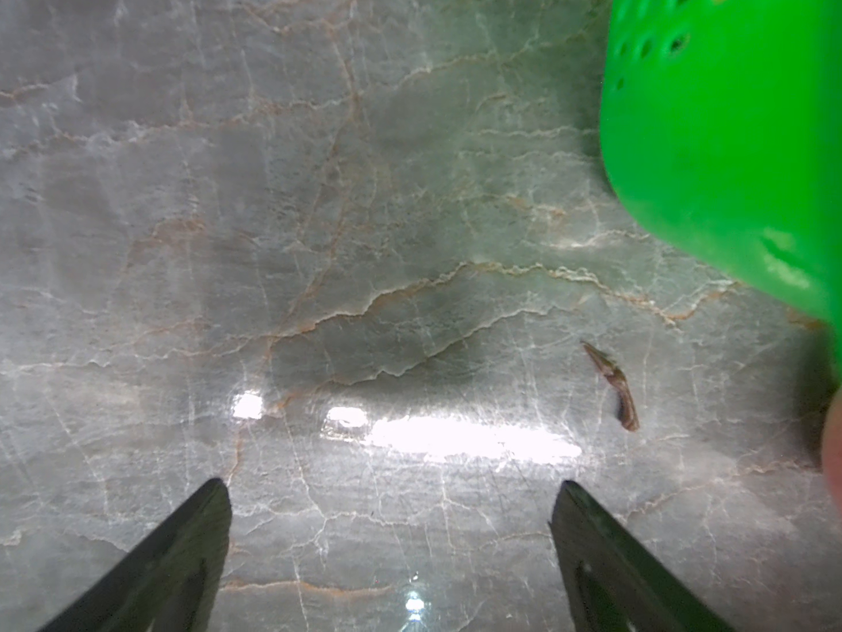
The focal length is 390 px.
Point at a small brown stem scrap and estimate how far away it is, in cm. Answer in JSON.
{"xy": [627, 414], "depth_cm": 12.6}
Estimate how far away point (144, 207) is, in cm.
10.7
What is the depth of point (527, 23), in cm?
10.3
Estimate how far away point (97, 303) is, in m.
0.111
